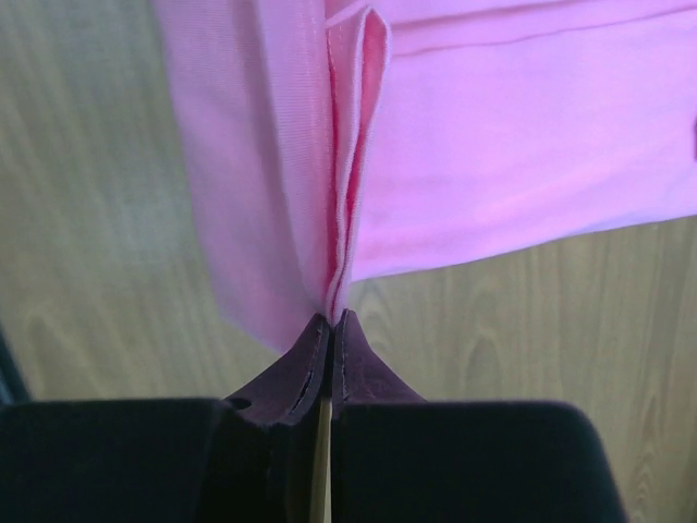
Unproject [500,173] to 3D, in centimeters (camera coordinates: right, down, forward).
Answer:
(7.9, -4.8, 22.8)

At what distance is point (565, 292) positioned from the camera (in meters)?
0.273

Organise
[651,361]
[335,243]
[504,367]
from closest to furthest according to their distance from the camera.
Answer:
[335,243] → [504,367] → [651,361]

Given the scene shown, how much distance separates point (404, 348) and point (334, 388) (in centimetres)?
18.5

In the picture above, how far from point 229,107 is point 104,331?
136 millimetres

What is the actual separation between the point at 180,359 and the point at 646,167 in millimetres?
286

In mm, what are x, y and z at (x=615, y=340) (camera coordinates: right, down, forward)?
(184, 52, 295)

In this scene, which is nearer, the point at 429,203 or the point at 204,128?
the point at 204,128

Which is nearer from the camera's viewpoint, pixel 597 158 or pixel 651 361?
pixel 597 158

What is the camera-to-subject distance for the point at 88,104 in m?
0.186

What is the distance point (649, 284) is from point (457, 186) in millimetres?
165

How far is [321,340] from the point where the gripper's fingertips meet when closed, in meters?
0.036

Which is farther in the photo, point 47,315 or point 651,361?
point 651,361

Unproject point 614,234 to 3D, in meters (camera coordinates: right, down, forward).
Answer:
(0.165, -0.019, 0.266)

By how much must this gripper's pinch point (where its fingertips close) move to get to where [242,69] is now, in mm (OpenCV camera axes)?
(-36, -93, 12)

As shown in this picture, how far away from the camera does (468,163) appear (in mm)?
222

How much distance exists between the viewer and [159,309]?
22.4cm

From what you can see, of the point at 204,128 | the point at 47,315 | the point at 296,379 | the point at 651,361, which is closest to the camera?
the point at 296,379

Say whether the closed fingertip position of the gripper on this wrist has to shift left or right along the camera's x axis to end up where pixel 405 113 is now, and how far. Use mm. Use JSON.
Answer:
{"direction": "right", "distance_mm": 32}

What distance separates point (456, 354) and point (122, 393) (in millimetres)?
197

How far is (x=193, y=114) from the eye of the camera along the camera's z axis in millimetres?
184

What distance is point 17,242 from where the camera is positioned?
0.199m

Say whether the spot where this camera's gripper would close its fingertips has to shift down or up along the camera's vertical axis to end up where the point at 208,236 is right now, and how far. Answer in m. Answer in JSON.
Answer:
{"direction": "up", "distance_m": 0.033}

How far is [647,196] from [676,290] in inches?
3.29

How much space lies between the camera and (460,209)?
0.231 meters

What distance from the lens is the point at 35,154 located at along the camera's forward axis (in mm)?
189

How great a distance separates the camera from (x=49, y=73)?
0.180 metres
